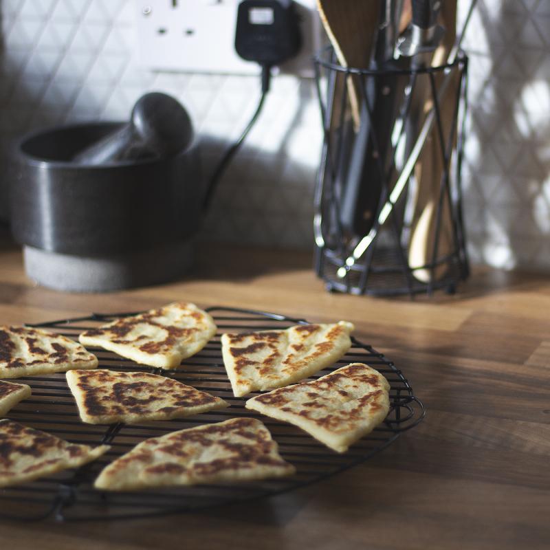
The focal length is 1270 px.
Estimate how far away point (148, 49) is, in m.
0.976
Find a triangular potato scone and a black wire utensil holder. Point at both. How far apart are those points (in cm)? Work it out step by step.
Triangular potato scone: pixel (199, 458), depth ≈ 65.2 cm
Black wire utensil holder: pixel (394, 179), depth ≈ 92.0 cm
Offset across the image ≈ 20.6 cm
Depth offset = 92.0 - 65.2 = 26.8 cm
Total distance = sqrt(offset across the image^2 + depth offset^2) = sqrt(20.6^2 + 26.8^2) = 33.8 cm
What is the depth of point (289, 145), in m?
0.975
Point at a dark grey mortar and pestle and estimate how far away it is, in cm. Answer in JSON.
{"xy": [109, 199], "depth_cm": 87.9}
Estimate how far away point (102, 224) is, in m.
0.885
